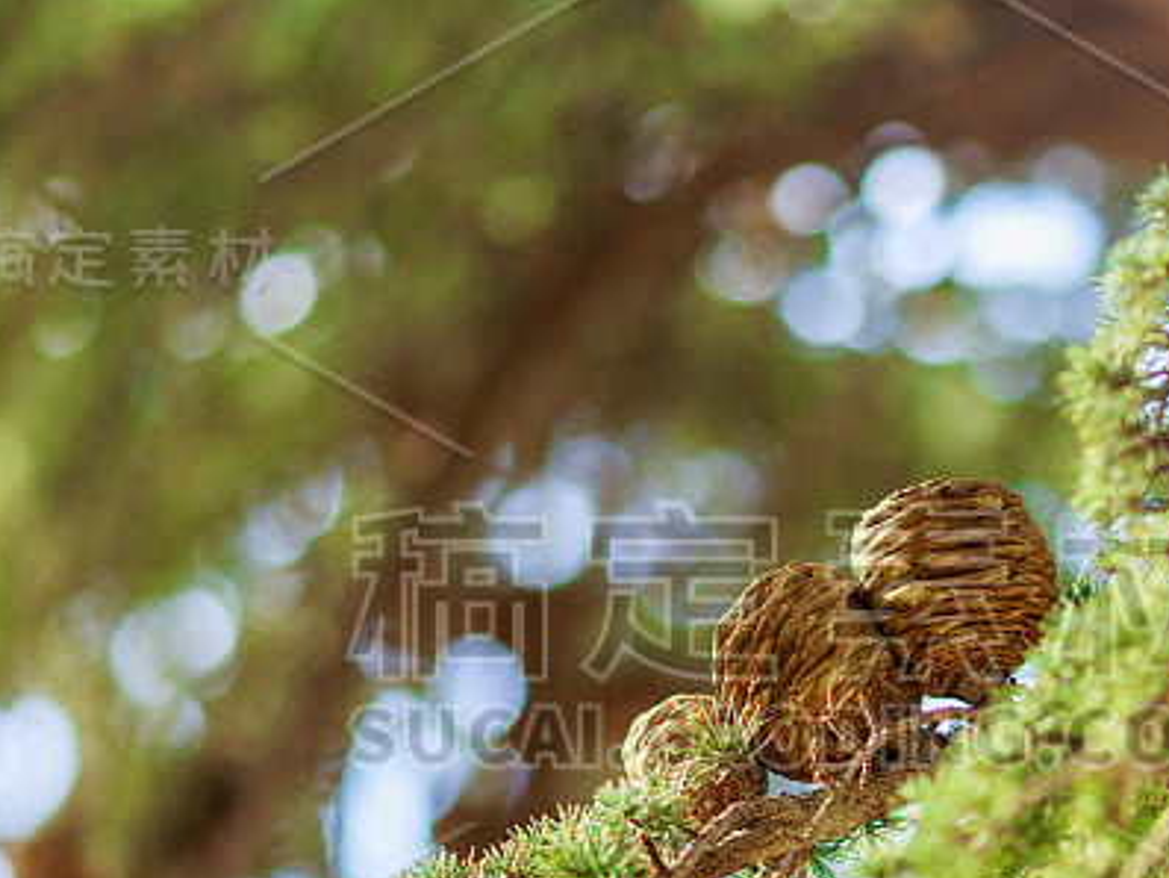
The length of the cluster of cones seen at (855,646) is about 14.0 cm.
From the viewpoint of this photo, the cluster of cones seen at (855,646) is 68.5 cm away.
